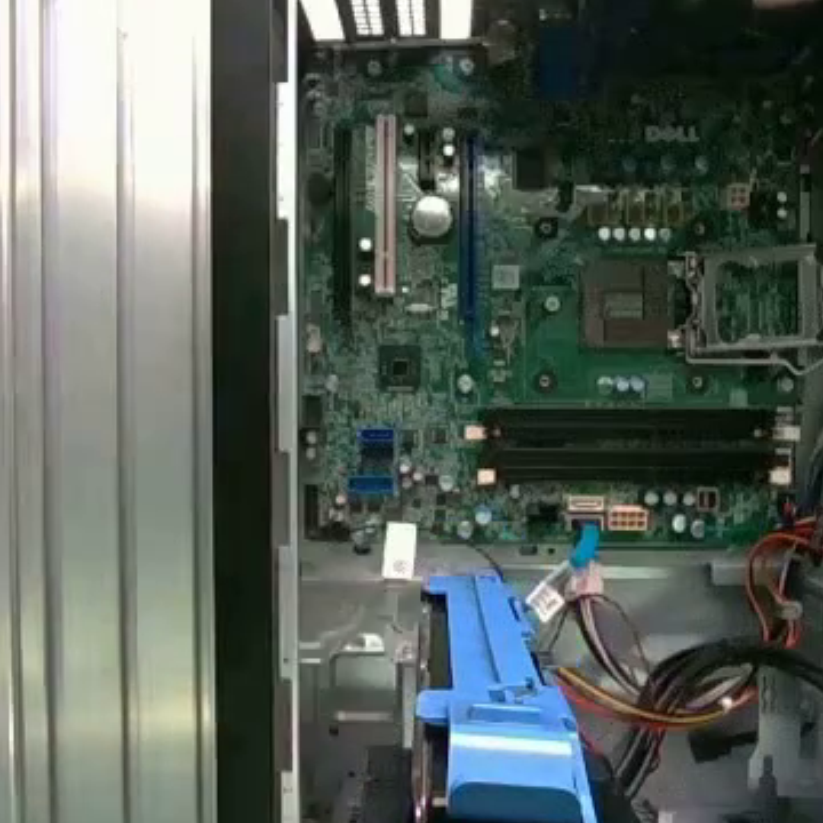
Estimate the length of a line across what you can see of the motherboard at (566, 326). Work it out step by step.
True span: about 21.0 cm
Opposite edges: (563, 532), (570, 100)
Apparent span = sqrt((570 - 563)^2 + (532 - 100)^2) = 432 px
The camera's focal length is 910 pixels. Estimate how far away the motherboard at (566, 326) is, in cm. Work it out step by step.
Depth = focal length * true span / apparent span = 910 * 21.0 / 432 = 44.2 cm
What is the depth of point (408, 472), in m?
0.436
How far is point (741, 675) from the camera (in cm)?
43.6
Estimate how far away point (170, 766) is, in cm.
47.4
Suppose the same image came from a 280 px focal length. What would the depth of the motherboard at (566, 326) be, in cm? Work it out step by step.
Depth = focal length * true span / apparent span = 280 * 21.0 / 432 = 13.6 cm
